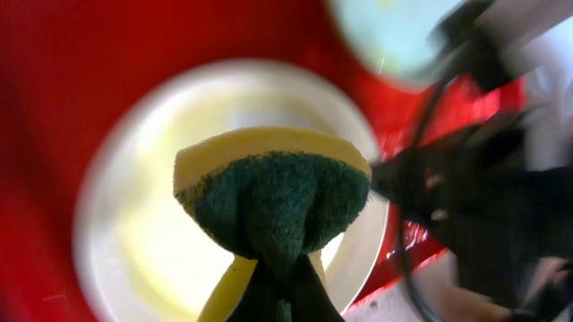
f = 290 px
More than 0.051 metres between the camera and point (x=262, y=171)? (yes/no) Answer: yes
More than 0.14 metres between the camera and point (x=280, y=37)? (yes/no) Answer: yes
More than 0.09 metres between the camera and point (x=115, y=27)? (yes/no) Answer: yes
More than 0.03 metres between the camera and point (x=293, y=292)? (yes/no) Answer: yes
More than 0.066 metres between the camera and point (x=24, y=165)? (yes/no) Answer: yes
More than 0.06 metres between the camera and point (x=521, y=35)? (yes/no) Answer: yes
